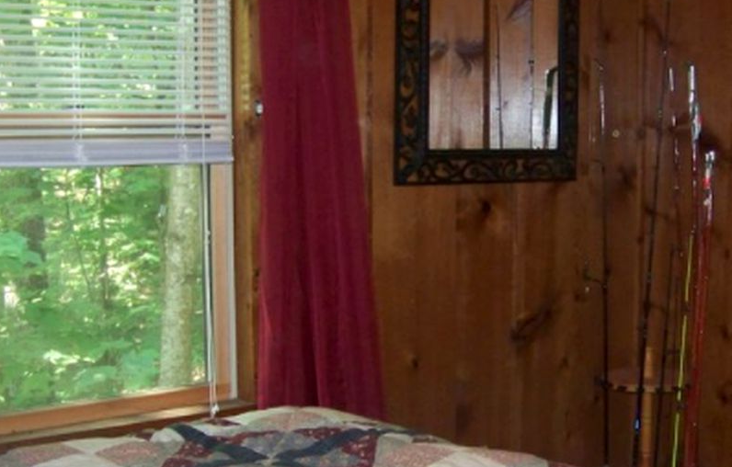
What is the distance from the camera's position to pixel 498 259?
3.32 m

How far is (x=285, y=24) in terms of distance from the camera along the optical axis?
273 cm

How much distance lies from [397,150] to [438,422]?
0.72m

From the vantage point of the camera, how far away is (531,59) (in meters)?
3.35

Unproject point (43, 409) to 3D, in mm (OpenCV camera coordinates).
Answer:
(-671, 368, 2706)

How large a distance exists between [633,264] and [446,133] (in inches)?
31.0

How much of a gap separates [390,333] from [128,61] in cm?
92

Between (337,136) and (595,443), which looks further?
(595,443)

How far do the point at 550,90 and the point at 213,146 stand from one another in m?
1.02

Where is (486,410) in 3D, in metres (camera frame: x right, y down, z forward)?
(0.32, 0.47, 3.33)

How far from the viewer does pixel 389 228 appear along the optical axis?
309 centimetres

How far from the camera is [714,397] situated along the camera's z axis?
3475 millimetres

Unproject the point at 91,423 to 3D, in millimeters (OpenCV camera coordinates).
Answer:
(-581, 404, 2742)

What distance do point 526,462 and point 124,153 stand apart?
116 centimetres

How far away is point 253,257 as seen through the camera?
289cm

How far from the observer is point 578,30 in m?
3.45

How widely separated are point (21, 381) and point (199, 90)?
0.73 m

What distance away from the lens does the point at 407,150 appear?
10.2 feet

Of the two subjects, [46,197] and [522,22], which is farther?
[522,22]

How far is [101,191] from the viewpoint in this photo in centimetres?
278

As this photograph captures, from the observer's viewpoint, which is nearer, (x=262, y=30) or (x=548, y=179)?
(x=262, y=30)
